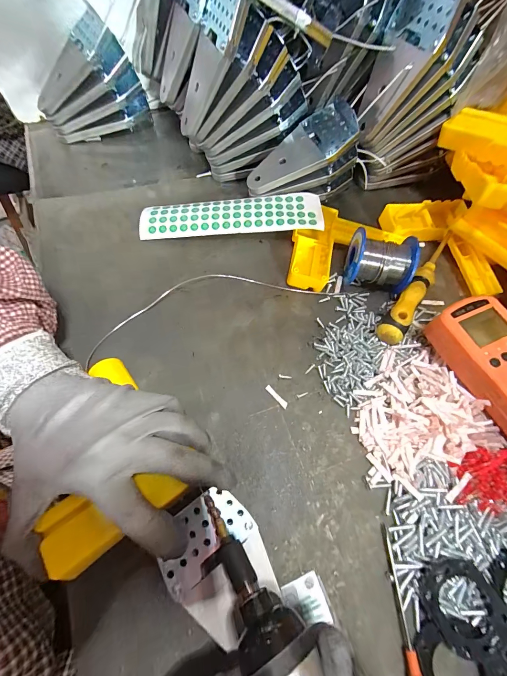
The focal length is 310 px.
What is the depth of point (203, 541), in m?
0.214
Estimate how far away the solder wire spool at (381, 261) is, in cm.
34.7
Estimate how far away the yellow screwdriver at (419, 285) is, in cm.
34.7
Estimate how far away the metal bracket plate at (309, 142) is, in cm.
38.0
